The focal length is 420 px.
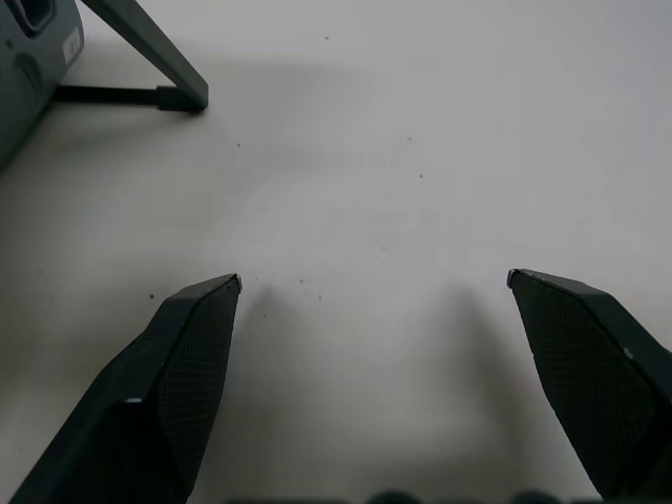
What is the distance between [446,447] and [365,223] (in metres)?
0.069

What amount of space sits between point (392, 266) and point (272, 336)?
0.042m

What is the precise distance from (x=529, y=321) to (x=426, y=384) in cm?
3.0

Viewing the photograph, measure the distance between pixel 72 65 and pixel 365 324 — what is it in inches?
6.45

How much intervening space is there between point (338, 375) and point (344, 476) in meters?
0.023

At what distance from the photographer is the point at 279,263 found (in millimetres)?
124

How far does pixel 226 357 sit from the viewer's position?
0.290ft

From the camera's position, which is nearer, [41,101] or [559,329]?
[559,329]

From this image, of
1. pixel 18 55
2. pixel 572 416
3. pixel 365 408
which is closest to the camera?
pixel 572 416

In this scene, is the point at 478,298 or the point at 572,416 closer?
the point at 572,416

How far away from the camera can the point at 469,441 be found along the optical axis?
0.319 feet

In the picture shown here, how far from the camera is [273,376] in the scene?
0.344ft

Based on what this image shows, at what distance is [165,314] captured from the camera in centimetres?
7.1

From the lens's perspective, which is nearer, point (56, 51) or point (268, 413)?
point (268, 413)

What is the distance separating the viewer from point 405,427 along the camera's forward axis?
10.0 centimetres

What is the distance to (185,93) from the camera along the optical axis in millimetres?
160

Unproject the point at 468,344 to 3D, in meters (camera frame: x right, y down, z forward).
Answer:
(0.037, 0.025, 0.112)

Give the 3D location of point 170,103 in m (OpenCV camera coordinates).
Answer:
(-0.062, -0.058, 0.160)

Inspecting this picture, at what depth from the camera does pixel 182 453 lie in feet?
0.216

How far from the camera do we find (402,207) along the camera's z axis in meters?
0.139

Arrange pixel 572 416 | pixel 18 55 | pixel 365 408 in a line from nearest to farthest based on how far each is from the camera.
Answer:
pixel 572 416 → pixel 365 408 → pixel 18 55

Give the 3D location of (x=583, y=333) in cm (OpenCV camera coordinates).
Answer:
(4.5, 1.4, 7.2)
